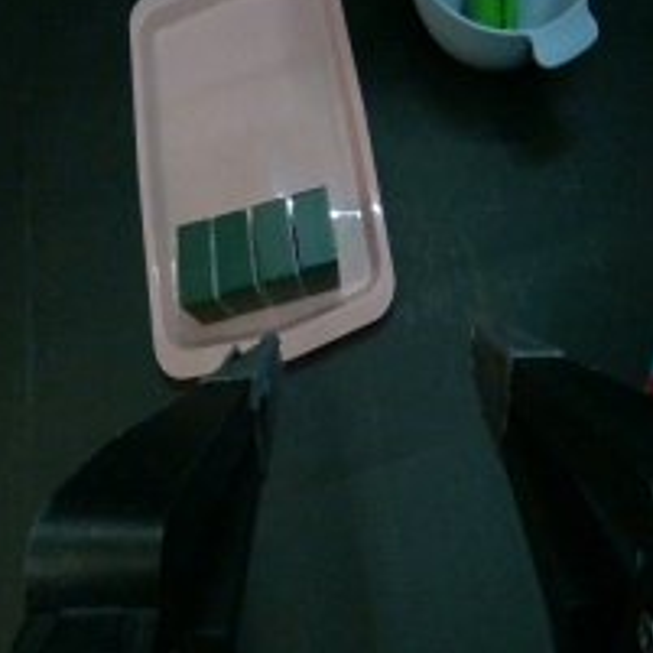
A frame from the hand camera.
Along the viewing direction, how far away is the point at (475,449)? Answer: Approximately 28.4 cm.
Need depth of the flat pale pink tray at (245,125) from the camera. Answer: Approximately 33.0 cm.
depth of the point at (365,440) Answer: Approximately 29.1 cm.
